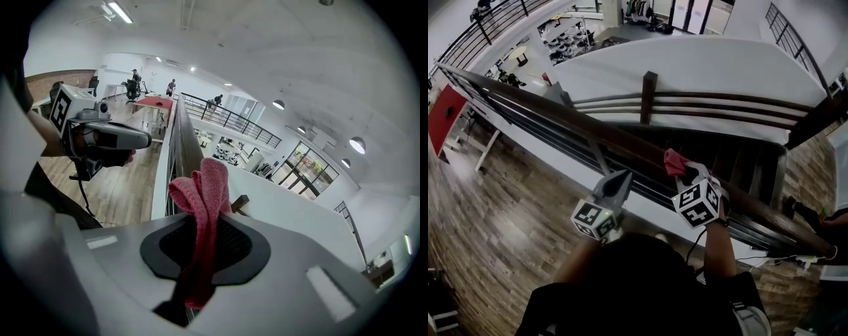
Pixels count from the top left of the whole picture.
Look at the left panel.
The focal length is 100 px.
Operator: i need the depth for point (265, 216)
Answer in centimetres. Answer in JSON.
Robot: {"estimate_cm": 121.0}
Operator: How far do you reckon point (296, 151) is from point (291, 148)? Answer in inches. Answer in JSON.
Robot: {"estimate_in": 15.1}
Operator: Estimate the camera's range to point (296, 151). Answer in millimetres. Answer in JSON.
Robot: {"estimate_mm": 5007}
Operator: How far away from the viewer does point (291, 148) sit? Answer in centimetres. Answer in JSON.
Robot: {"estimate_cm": 518.1}
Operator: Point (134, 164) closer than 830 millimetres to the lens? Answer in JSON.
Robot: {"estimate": false}
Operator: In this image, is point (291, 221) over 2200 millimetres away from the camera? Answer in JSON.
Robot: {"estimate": false}
